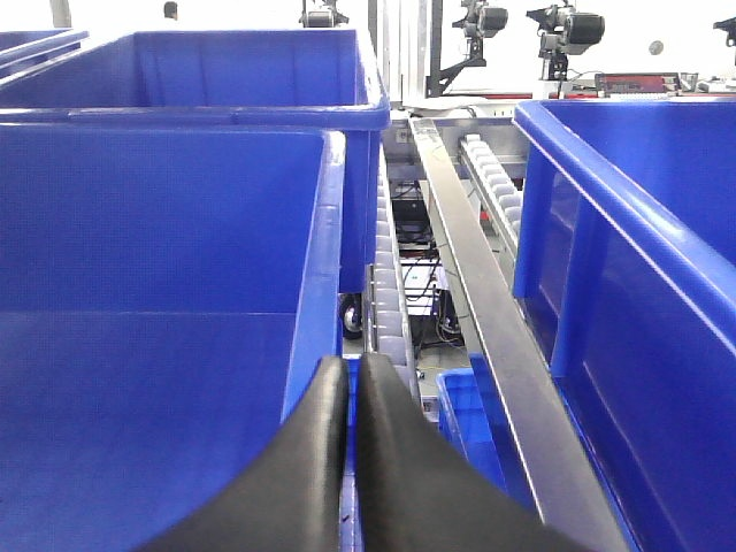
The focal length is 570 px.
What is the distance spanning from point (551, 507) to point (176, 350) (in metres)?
0.28

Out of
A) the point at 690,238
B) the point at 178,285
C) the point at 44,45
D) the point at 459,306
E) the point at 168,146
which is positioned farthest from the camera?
the point at 44,45

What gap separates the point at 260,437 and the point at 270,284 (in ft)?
0.45

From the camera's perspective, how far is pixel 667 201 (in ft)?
1.56

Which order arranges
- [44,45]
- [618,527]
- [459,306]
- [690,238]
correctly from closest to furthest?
1. [690,238]
2. [618,527]
3. [459,306]
4. [44,45]

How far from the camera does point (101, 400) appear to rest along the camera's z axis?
39.0 centimetres

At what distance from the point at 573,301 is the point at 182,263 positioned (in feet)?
0.96

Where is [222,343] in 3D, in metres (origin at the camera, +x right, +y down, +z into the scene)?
(-0.103, 0.072, 0.442)

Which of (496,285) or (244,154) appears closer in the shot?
(244,154)

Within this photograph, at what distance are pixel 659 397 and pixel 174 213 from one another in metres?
0.34

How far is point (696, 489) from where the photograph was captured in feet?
0.83

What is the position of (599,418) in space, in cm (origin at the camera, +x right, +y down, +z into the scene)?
(15.1, 10.3, 35.0)

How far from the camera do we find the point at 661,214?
10.14 inches

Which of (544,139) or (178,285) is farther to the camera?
(178,285)

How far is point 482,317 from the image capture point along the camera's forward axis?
443mm

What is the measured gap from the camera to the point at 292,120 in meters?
0.42

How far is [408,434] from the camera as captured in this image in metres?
0.08

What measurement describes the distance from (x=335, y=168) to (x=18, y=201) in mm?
255

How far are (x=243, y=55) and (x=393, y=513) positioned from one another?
87.0 centimetres

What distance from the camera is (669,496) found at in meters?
0.27

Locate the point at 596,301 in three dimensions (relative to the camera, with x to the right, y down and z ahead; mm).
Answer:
(150, 32, 353)

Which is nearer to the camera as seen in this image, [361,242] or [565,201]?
[565,201]

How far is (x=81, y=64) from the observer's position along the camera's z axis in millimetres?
686
